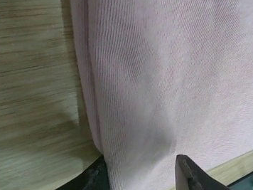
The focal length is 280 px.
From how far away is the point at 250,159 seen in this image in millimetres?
285

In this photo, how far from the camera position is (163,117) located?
0.426 feet

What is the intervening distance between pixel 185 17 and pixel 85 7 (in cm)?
3.7

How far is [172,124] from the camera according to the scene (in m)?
0.138

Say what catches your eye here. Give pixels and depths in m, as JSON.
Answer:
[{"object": "pink cloth", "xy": [206, 58], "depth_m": 0.123}]

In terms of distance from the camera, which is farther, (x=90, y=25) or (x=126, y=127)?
(x=126, y=127)

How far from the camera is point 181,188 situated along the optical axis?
4.31 inches

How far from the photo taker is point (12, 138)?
108mm

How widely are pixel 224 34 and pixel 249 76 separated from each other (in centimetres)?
3.9

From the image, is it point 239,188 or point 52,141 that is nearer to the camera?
point 52,141

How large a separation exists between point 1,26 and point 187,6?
0.202ft

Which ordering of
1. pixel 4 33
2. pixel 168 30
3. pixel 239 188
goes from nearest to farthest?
1. pixel 4 33
2. pixel 168 30
3. pixel 239 188

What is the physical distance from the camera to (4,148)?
10.9 cm

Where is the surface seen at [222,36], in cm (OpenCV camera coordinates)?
(4.1, -2.5, 11.9)

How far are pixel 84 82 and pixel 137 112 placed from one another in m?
0.027

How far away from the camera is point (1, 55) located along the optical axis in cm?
8.7

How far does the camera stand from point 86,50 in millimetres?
99

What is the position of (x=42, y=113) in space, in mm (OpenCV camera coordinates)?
(-32, 7, 108)
